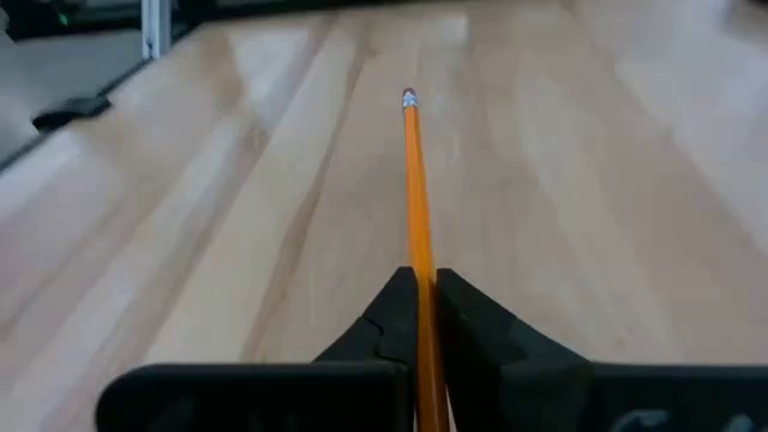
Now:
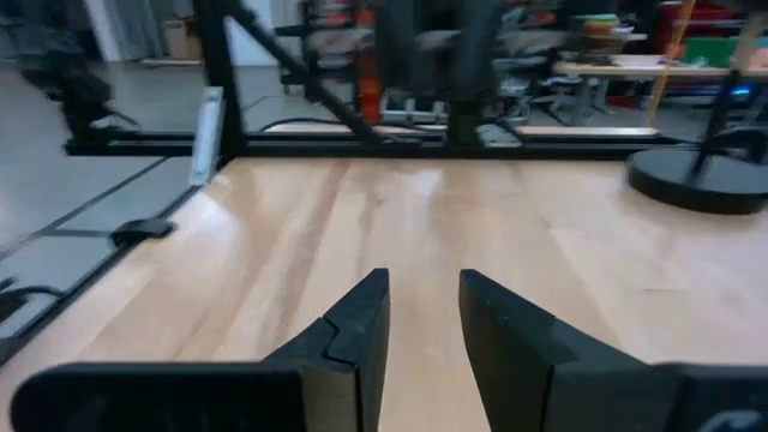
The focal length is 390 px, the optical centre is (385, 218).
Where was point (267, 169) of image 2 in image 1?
[238, 31]
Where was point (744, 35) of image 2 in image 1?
out of view
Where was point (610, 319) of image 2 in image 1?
[718, 179]
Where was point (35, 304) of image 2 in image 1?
out of view
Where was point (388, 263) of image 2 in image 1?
[376, 123]
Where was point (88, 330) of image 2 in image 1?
out of view
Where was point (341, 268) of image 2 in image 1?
[310, 133]
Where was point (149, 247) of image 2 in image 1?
[77, 129]
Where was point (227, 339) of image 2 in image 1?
[142, 232]
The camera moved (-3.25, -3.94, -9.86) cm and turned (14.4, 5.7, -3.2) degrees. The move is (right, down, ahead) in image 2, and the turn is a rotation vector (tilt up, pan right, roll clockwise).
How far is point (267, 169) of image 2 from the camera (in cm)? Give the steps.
Same point in image 1: (238, 31)
Lens distortion: small
With the camera's turn undone = (238, 31) rotated by (-14.4, -5.7, 3.2) degrees = (214, 127)
Parallax in x = 214 - 267 = -53 px
Pixels from centre = 214 - 385 = -171 px
Depth = (focal length * move right - pixels from centre * move ahead) / parallax = (390 * (-3.25) - (-171) * (-9.86)) / (-53) = (-1267.5 - 1686.06) / (-53) = -2953.56 / (-53) = 55.7 cm
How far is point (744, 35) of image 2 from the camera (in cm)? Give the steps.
Same point in image 1: out of view, so can't triangulate
Estimated depth ≈ 41.4 cm
